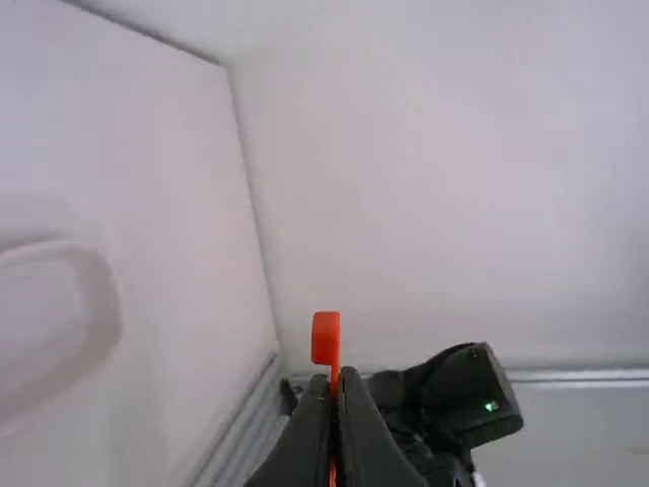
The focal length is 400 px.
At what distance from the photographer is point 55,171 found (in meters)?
0.43

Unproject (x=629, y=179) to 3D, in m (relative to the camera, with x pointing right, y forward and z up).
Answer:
(0.600, 0.795, 0.139)

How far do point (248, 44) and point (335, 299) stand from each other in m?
0.59

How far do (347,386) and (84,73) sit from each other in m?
0.57

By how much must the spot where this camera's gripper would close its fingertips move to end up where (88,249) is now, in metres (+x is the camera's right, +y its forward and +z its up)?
(-0.267, 0.333, 0.033)

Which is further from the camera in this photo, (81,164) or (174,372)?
(174,372)

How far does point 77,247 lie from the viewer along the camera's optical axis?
0.42 metres

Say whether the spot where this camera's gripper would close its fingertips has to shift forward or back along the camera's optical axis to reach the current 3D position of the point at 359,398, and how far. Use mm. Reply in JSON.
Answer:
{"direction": "back", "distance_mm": 19}

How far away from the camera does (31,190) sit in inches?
15.92

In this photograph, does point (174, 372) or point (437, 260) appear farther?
point (437, 260)

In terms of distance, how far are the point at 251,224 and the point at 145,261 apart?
0.40 m

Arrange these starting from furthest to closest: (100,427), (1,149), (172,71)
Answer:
(172,71) > (100,427) > (1,149)

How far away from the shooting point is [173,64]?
0.69 meters

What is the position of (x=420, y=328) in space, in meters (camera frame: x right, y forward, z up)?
(0.208, 0.945, -0.193)

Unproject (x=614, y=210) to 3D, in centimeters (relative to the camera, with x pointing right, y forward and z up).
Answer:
(58.1, 81.2, 7.6)

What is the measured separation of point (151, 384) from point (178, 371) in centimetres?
6.4

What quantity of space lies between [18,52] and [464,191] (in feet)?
2.50

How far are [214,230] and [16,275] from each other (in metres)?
0.40

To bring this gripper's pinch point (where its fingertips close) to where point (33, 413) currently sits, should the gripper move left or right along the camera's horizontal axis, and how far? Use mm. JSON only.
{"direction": "left", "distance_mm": 293}

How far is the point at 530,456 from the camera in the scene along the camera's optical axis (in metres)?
0.93

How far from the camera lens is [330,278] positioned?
95.5 centimetres

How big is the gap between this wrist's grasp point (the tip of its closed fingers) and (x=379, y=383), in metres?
0.25

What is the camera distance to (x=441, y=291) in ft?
3.00

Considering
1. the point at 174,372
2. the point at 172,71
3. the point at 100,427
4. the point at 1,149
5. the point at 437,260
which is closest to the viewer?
the point at 1,149

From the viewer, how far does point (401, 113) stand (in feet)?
2.77

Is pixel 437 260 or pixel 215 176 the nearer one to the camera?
pixel 215 176

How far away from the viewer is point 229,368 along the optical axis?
30.20 inches
